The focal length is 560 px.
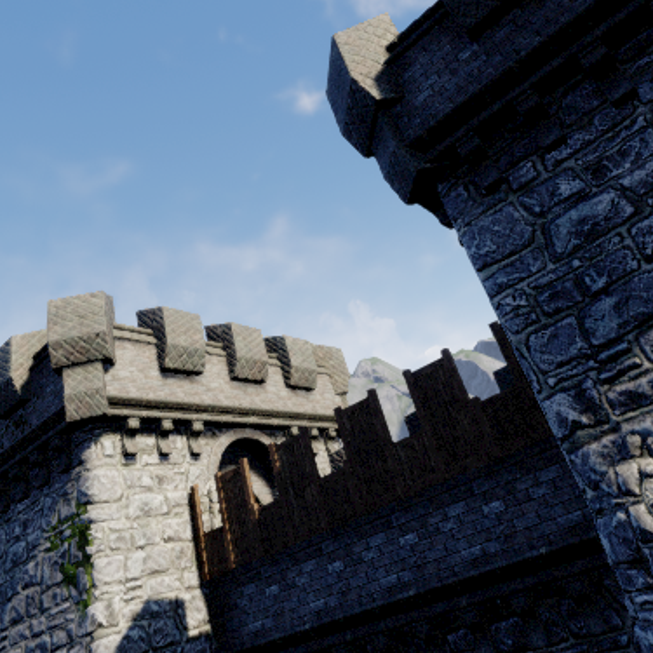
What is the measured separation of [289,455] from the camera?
13054 millimetres

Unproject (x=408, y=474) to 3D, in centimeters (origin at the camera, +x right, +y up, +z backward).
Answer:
(160, -278, -1108)

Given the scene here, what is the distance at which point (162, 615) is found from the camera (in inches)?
516

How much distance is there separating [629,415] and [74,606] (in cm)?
1196

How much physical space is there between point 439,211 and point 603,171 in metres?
3.03

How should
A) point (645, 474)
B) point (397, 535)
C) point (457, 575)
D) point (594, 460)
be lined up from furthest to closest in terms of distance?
point (397, 535)
point (457, 575)
point (594, 460)
point (645, 474)

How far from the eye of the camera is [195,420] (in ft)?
51.9

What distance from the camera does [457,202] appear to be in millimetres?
8469

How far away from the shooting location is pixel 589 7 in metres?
7.01

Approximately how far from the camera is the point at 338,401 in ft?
70.0

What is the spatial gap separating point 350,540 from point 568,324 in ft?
23.0

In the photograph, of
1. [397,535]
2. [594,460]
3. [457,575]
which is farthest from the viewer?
[397,535]

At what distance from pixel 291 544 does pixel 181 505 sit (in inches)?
143

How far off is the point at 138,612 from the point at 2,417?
6440 mm

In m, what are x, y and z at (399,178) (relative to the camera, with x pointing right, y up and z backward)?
(1.22, 2.47, -8.94)

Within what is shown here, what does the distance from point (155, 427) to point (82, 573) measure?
11.9ft

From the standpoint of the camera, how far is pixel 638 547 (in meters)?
6.20

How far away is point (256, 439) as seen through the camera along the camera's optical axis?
1776cm

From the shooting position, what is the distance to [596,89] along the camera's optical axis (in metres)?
7.32

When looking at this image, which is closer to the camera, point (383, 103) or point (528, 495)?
point (383, 103)

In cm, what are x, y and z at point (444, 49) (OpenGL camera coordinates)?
(190, 445, -845)

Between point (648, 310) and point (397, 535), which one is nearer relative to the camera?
point (648, 310)

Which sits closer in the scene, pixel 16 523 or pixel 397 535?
pixel 397 535
